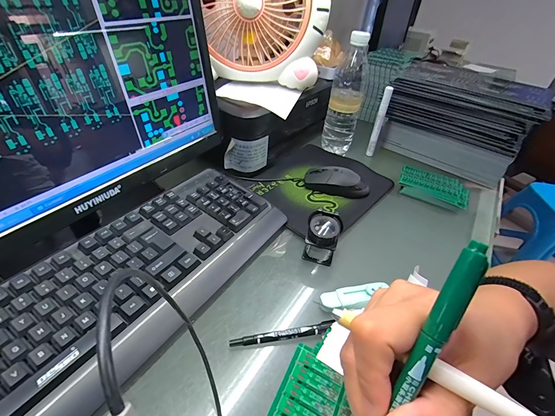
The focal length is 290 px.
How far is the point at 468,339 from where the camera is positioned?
147 mm

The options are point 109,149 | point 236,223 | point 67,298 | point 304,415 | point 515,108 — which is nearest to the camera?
point 304,415

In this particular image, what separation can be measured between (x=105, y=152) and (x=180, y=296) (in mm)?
492

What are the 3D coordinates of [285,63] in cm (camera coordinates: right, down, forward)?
(1.5, -25.6, 51.7)

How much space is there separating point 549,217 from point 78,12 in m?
1.447

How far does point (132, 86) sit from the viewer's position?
344 millimetres

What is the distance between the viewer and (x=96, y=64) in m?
0.306

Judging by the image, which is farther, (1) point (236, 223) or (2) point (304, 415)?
(1) point (236, 223)

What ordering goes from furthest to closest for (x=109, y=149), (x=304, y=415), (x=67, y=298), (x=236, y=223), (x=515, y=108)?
(x=109, y=149)
(x=515, y=108)
(x=236, y=223)
(x=67, y=298)
(x=304, y=415)

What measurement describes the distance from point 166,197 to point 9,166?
0.326m

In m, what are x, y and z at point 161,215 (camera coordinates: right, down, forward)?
(-0.151, 0.010, 0.380)

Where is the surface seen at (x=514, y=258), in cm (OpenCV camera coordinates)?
(119.6, 25.6, 147.7)

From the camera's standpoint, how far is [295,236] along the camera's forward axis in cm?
42.5

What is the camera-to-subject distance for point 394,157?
2.136 ft

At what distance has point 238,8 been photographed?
45.5 centimetres

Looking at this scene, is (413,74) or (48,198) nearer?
(48,198)

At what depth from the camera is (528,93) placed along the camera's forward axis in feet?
1.667

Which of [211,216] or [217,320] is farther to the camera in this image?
[211,216]

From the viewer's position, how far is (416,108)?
1.897 feet

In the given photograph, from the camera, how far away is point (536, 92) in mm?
510

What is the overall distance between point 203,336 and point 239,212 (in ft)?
0.553

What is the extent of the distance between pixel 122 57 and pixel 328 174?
0.338 meters

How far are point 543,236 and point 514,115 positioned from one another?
100.9 centimetres
